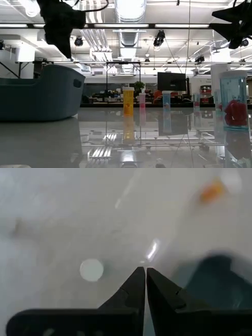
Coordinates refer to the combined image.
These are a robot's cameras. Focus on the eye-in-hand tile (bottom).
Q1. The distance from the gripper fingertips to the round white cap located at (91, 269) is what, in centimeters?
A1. Approx. 11.3 cm

